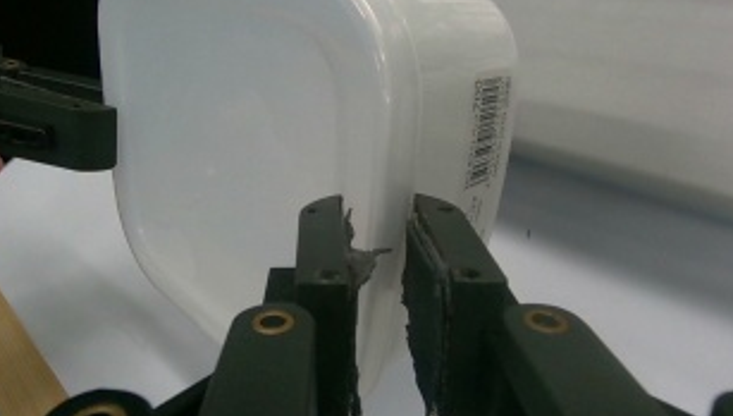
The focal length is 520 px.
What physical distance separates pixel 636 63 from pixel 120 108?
24.4 centimetres

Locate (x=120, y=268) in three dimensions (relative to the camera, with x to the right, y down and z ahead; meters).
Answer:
(-0.158, 0.039, 0.321)

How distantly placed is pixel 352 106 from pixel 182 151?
92 millimetres

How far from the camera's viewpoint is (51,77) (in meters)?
0.18

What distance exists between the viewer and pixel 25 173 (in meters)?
0.43

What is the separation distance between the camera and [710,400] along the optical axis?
0.615 ft

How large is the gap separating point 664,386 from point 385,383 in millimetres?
105

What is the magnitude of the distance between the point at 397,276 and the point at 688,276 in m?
0.16

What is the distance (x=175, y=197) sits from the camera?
0.609 ft

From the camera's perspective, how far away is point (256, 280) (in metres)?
0.17

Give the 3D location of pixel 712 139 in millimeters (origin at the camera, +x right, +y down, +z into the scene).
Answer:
(147, -29, 231)

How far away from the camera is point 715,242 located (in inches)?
8.62

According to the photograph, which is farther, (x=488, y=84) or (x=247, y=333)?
(x=488, y=84)

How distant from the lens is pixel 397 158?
10.2cm

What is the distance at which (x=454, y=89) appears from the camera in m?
0.12

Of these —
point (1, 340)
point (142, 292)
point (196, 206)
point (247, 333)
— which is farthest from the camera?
point (1, 340)

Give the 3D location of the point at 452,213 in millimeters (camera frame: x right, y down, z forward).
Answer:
(16, 1, 99)

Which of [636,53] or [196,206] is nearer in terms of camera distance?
[196,206]

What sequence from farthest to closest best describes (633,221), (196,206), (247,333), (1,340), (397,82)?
(1,340), (633,221), (196,206), (397,82), (247,333)

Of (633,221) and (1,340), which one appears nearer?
(633,221)

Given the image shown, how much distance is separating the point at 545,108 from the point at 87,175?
336mm

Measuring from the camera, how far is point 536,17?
12.43 inches
